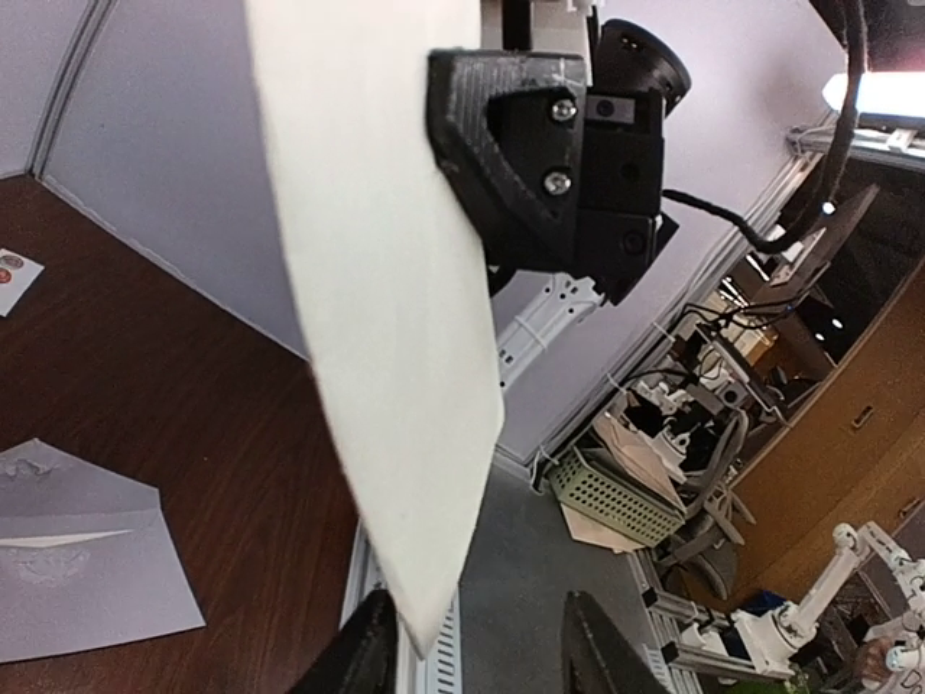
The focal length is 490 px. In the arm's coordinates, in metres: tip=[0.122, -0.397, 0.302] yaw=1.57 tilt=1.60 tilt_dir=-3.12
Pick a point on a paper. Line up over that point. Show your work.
Paper: at (91, 571)
Where the gripper would land: below the image
Gap right in the image: about -0.140 m
Gap up in the image: about 0.110 m
Image right, in the arm's axes = (cos(yaw), sin(yaw)) = (cos(1.57), sin(1.57)) = (0.001, 1.000)
Image up, in the arm's axes = (-sin(yaw), cos(yaw)) = (-1.000, 0.001)
Move = gap right * image right + gap up * image up = -0.140 * (0.001, 1.000) + 0.110 * (-1.000, 0.001) = (-0.110, -0.140) m
New position = tip + move = (0.122, -0.397) + (-0.110, -0.140) = (0.012, -0.537) m
Distance to move = sqrt((-0.110)^2 + (-0.140)^2) = 0.178 m
Lined up before the move (within 0.02 m)? 0.178 >= 0.02, so no
